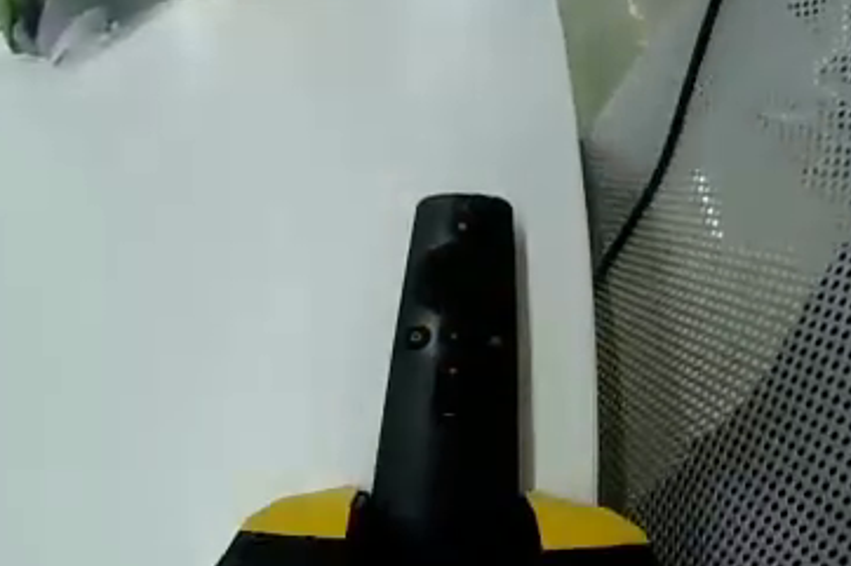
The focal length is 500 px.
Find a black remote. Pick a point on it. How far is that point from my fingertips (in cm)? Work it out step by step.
Where the fingertips would meet: pixel (432, 425), depth ≈ 12.4 cm
Black remote: pixel (438, 517), depth ≈ 10.5 cm
Forward = object depth − fingertip depth = 10.5 − 12.4 = -1.9 cm
Right of the fingertips ≈ 0.2 cm
Down from the fingertips ≈ 1.7 cm
Straight-line distance = √(forward² + right² + down²) = √((-1.9)² + 0.2² + 1.7²) = 2.6 cm
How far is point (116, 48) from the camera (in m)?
0.382
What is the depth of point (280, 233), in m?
0.200
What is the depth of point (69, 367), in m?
0.151
